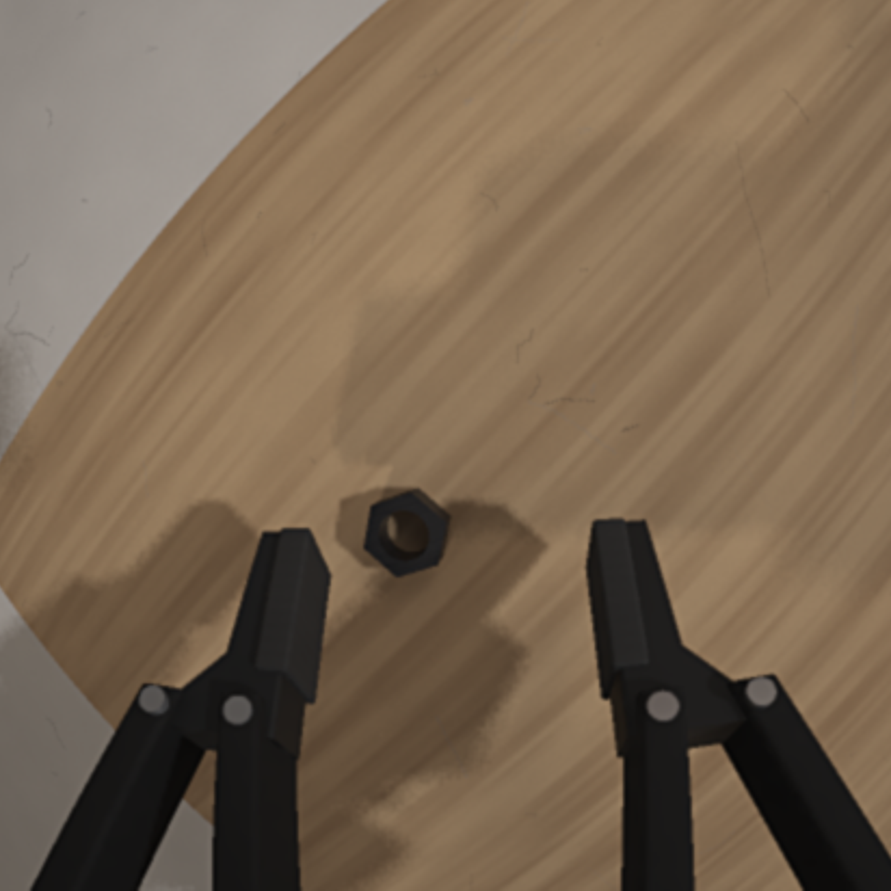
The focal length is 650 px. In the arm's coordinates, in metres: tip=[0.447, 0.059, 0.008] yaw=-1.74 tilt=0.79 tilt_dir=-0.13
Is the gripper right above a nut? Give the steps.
Nut: at (394, 552)
Where the gripper would land if lowered straight down: (465, 528)
Offset right in the picture ≈ -0.015 m
Offset up in the picture ≈ -0.004 m
Picture right, in the arm's axes = (cos(yaw), sin(yaw)) = (cos(-1.74), sin(-1.74)) = (-0.168, -0.986)
Picture up, in the arm's axes = (-sin(yaw), cos(yaw)) = (0.986, -0.168)
Move = offset right × picture right + offset up × picture up = -0.015 × (-0.168, -0.986) + (-0.004) × (0.986, -0.168) = (-0.001, 0.015) m
Target = tip + move = (0.447, 0.059) + (-0.001, 0.015) = (0.446, 0.074) m
Length of the move = √((-0.001)² + 0.015²) = 0.015 m
Lined up (within 0.02 m)? 0.015 < 0.02, so yes
